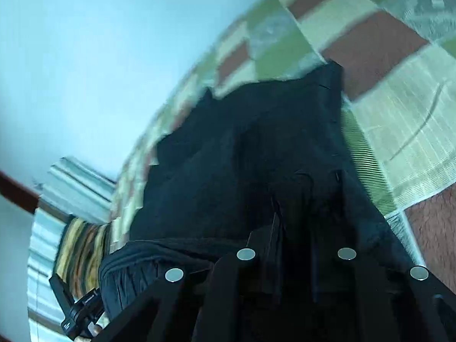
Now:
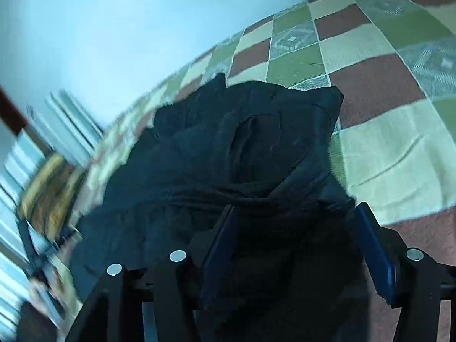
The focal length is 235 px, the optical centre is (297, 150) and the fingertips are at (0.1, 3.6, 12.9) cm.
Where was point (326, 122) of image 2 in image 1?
[332, 101]
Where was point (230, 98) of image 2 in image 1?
[225, 109]
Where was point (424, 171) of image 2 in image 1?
out of view
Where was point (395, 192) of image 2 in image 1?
[434, 155]
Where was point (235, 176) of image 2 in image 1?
[250, 191]
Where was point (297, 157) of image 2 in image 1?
[310, 150]
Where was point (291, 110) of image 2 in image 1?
[292, 101]
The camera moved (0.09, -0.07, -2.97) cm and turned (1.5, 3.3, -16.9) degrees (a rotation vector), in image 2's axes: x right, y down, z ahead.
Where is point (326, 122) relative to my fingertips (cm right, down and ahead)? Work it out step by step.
In image 1: (332, 101)
Lens distortion: small
Corrected for the turn = (332, 101) rotated by (-1.5, -3.3, 16.9) degrees = (330, 118)
Parallax in x = 330 - 326 = 4 px, too small to triangulate
Estimated depth ≈ 22.3 cm
Right of the camera = (x - centre x) × depth / focal length = (326 - 297) × 22.3 / 235 = 2.8 cm
Down from the camera = (y - centre y) × depth / focal length = (122 - 150) × 22.3 / 235 = -2.7 cm
Offset = (right, down, depth) - fingertips = (2.8, -2.7, 22.3) - (0.1, 3.6, 12.9) = (2.7, -6.3, 9.4) cm
Between the fingers? no
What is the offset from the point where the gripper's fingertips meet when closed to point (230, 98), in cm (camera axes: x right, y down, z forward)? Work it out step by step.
In image 1: (225, 109)
Lens distortion: small
Corrected for the turn = (225, 109) rotated by (-1.5, -3.3, 16.9) degrees = (225, 93)
Parallax in x = 225 - 230 = -5 px, too small to triangulate
Estimated depth ≈ 33.1 cm
Right of the camera ≈ -9.8 cm
Down from the camera ≈ -7.8 cm
Offset = (right, down, depth) - fingertips = (-9.8, -7.8, 33.1) - (0.1, 3.6, 12.9) = (-9.9, -11.4, 20.2) cm
Between the fingers? no
